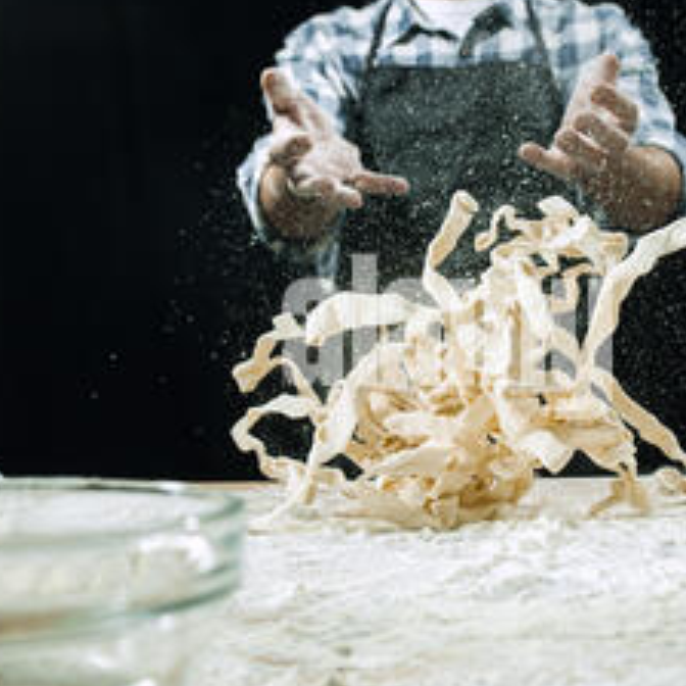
> i need the depth for the plaid shirt near (482, 44)
No need to be exact. Tell me briefly.
The plaid shirt near (482, 44) sits 8 feet from the camera.
